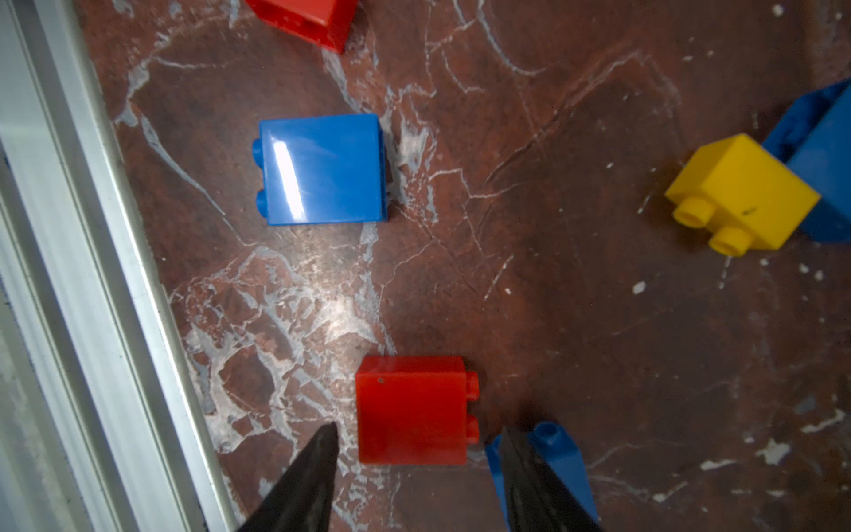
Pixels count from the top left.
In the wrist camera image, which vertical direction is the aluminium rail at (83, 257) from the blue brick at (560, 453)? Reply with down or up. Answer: up
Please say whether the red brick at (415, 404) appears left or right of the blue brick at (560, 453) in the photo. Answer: left
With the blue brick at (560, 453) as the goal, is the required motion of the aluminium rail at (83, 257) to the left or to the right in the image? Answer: right
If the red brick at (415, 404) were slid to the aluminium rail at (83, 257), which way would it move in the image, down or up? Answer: up
